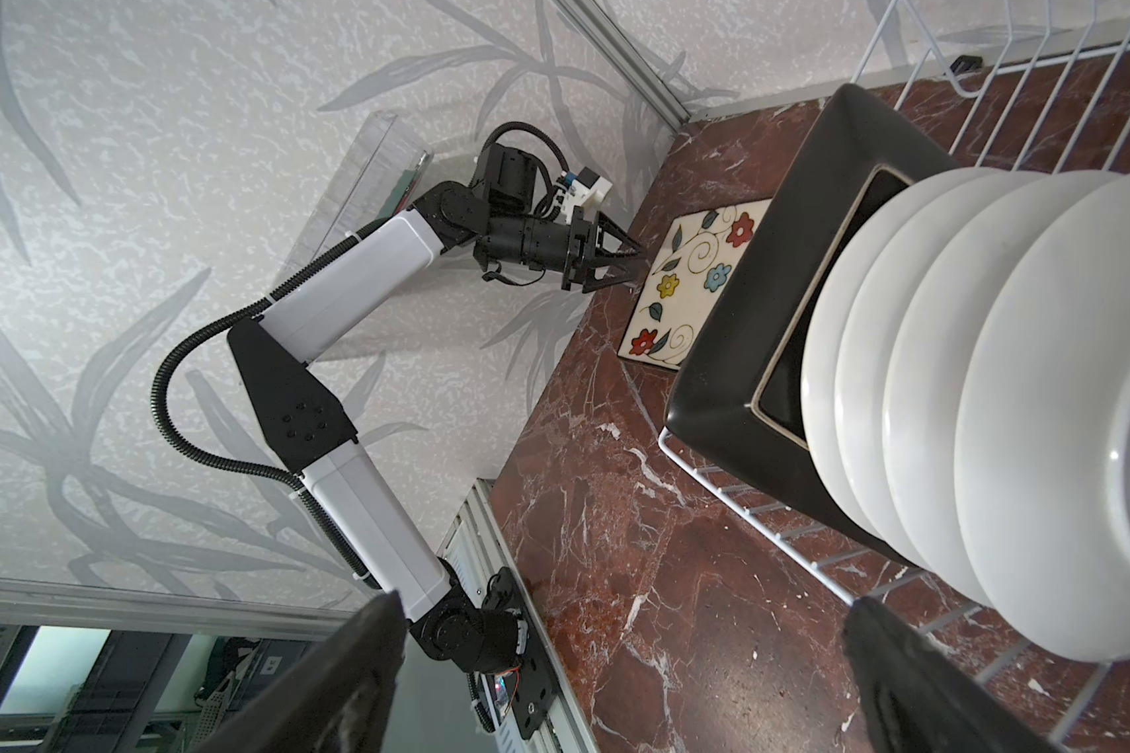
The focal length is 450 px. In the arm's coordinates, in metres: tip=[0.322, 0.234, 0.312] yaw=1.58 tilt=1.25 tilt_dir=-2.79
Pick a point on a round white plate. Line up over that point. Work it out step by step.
Round white plate: pixel (1113, 459)
Spot straight below the gripper: (977, 675)
Error right in the picture ≈ 0.096 m
Error up in the picture ≈ 0.051 m
Picture right, in the arm's axes = (cos(yaw), sin(yaw)) = (cos(1.58), sin(1.58)) = (-0.009, 1.000)
Picture up, in the arm's axes = (-sin(yaw), cos(yaw)) = (-1.000, -0.009)
Move = error right × picture right + error up × picture up = 0.096 × (-0.009, 1.000) + 0.051 × (-1.000, -0.009) = (-0.052, 0.096) m
Target = tip + move = (0.322, 0.234) + (-0.052, 0.096) = (0.270, 0.330) m
Distance to move = √((-0.052)² + 0.096²) = 0.109 m
Lined up before moving (within 0.02 m)? 0.109 ≥ 0.02, so no
